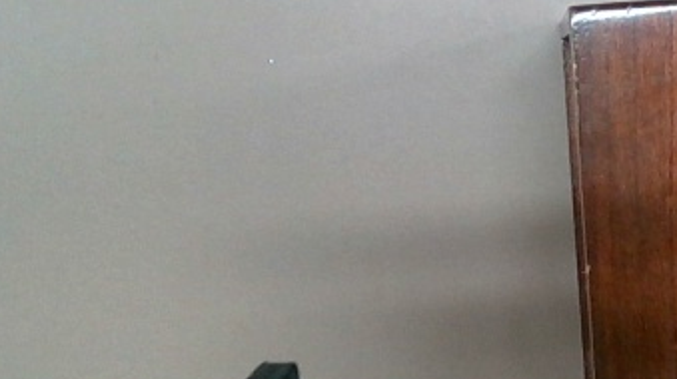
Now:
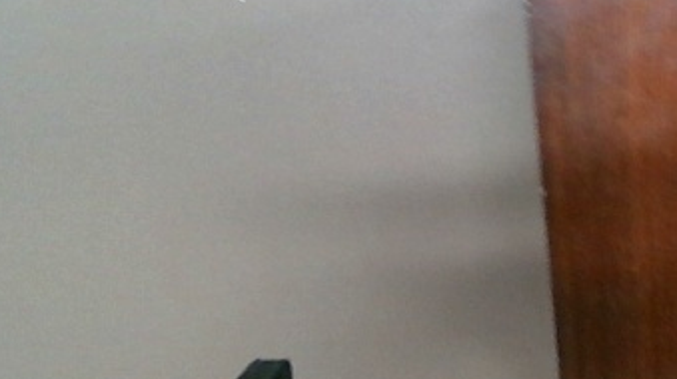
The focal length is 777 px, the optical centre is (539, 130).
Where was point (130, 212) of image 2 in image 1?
[149, 272]
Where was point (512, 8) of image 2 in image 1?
[541, 75]
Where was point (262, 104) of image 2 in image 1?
[288, 166]
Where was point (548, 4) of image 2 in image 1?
[597, 81]
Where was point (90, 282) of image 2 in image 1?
[104, 343]
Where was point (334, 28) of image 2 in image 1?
[363, 92]
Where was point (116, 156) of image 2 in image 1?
[138, 215]
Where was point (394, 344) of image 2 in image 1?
out of view
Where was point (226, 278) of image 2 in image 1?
[243, 341]
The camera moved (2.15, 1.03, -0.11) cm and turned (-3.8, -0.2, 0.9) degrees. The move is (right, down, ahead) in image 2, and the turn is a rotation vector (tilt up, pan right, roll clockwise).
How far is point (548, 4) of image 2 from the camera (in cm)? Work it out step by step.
Same point in image 1: (597, 81)
Lens distortion: small
Without the rotation = (597, 81) rotated by (3.8, 0.2, -0.9) degrees = (599, 28)
Disparity in x = 599 - 548 = 51 px
Pixels from centre = 599 - 539 = 60 px
Depth = (focal length · move right - pixels from centre · move ahead) / disparity = (777 · 2.15 - 60 · (-0.11)) / 51 = (1670.55 - (-6.6)) / 51 = 1677.15 / 51 = 32.9 cm
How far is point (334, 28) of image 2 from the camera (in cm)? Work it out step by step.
Same point in image 1: (363, 92)
Lens distortion: small
Without the rotation = (363, 92) rotated by (3.8, 0.2, -0.9) degrees = (364, 43)
Disparity in x = 364 - 334 = 30 px
Pixels from centre = 364 - 539 = -175 px
Depth = (focal length · move right - pixels from centre · move ahead) / disparity = (777 · 2.15 - (-175) · (-0.11)) / 30 = (1670.55 - 19.25) / 30 = 1651.3 / 30 = 55.0 cm
